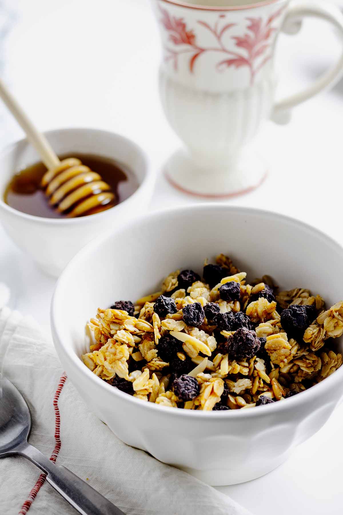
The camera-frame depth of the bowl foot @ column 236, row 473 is 14.7 in.
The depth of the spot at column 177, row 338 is 15.2 in.
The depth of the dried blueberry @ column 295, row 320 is 15.3 in.
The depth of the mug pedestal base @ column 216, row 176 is 21.7 in.
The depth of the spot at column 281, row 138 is 23.7 in.
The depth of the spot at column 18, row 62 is 28.9 in.
